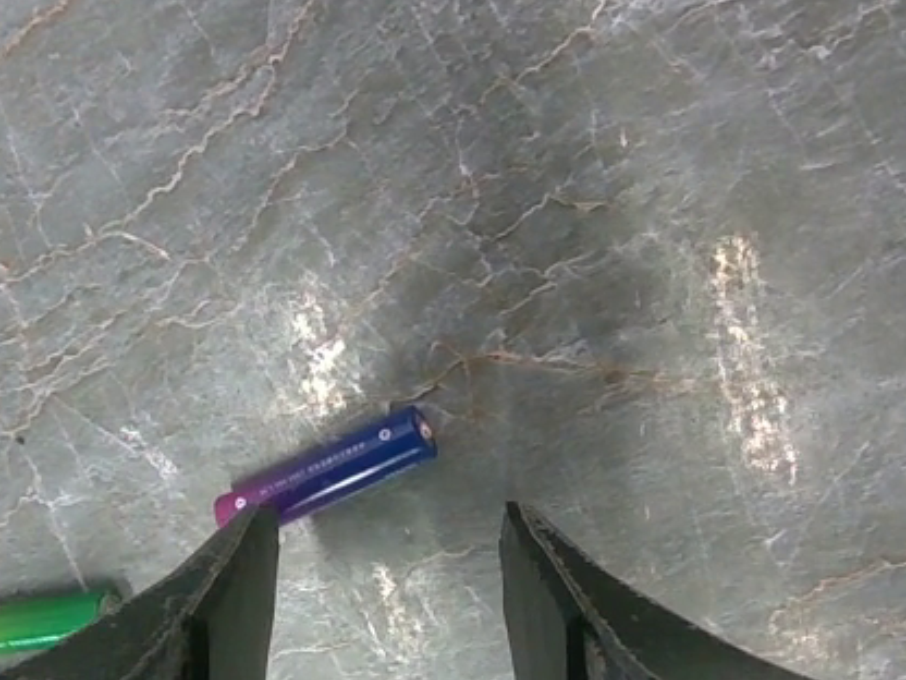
depth at the blue-purple battery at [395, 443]: 15.4 centimetres
